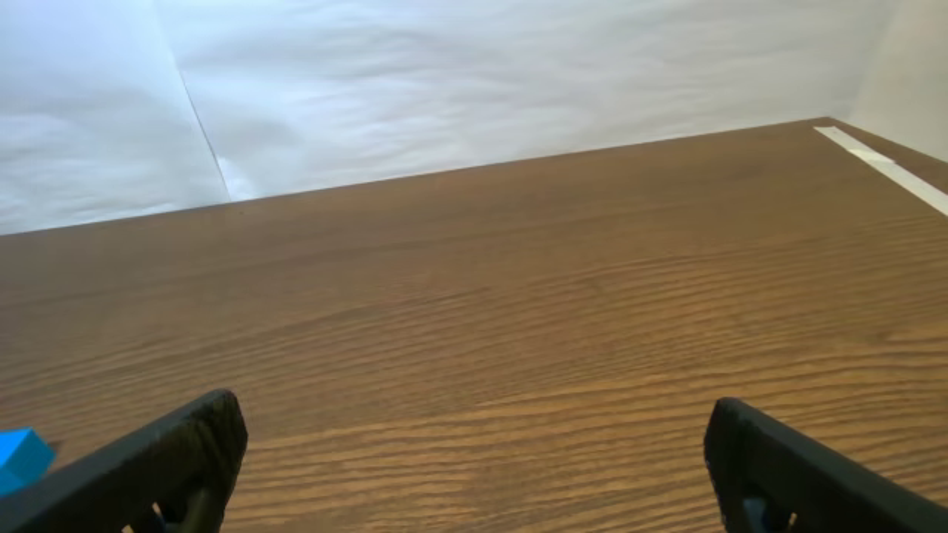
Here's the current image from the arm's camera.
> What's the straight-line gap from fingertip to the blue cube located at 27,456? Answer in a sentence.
The separation between the fingertips and the blue cube located at 27,456 measures 33.6 centimetres.
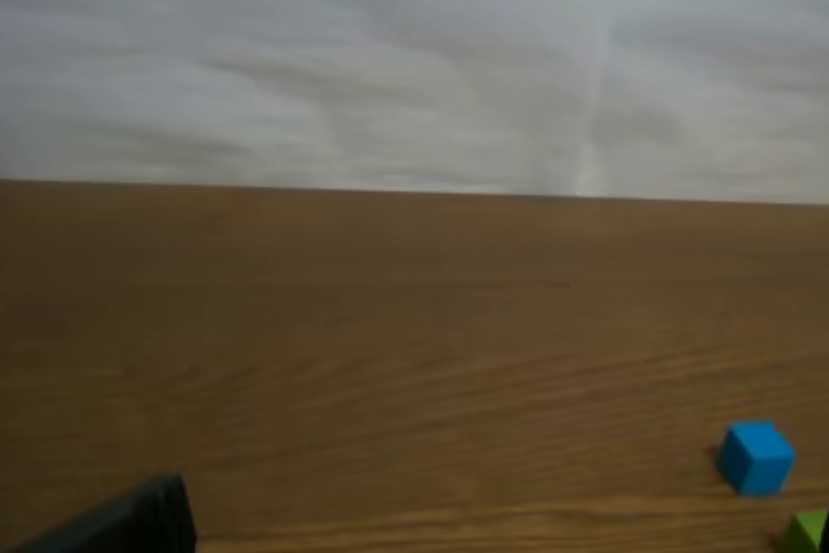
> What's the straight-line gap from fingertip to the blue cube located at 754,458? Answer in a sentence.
The separation between the fingertips and the blue cube located at 754,458 measures 28.5 centimetres.
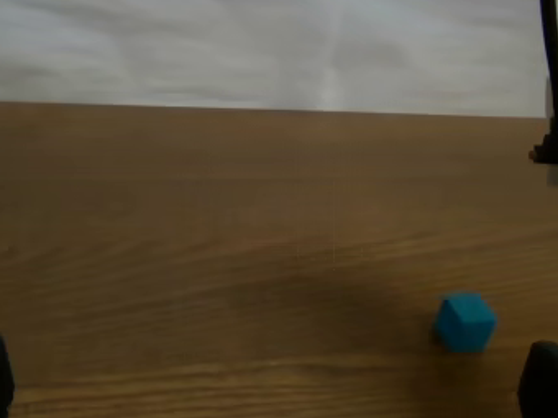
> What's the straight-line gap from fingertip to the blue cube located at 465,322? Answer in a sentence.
The separation between the fingertips and the blue cube located at 465,322 measures 28.4 centimetres.
